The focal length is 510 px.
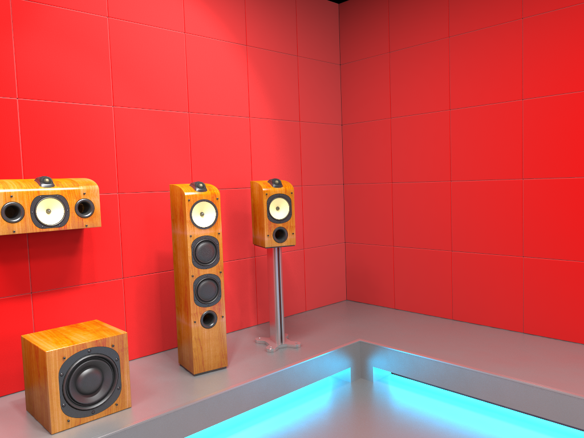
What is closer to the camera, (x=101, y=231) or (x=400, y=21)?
(x=101, y=231)

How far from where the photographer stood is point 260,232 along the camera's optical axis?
3.11 meters

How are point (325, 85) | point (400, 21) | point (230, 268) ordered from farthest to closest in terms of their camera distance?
point (325, 85) → point (400, 21) → point (230, 268)

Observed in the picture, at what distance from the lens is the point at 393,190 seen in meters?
3.95

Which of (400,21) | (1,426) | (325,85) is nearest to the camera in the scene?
(1,426)

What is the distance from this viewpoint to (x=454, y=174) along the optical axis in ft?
11.7

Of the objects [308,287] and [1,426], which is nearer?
[1,426]

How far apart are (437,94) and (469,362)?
6.13 ft

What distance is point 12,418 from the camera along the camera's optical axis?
7.56ft

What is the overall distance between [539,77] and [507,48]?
0.29 meters

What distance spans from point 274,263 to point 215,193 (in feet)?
2.09

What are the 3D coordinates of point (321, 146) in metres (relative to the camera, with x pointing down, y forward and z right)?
(-0.59, 4.11, 0.24)

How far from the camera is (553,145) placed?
3075 millimetres

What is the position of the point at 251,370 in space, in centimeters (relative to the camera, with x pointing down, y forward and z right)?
(84, 280, -22)

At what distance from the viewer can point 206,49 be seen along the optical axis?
3.33m

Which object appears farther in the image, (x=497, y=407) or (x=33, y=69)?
(x=497, y=407)

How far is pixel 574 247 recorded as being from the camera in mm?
3032

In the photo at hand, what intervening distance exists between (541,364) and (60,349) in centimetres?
242

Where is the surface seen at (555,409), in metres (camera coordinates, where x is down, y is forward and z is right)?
(0.91, 2.41, 1.25)

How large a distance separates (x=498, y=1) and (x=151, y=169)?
2448mm

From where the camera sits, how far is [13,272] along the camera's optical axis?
8.43 ft

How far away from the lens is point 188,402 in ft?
7.87

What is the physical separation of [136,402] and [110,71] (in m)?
1.81
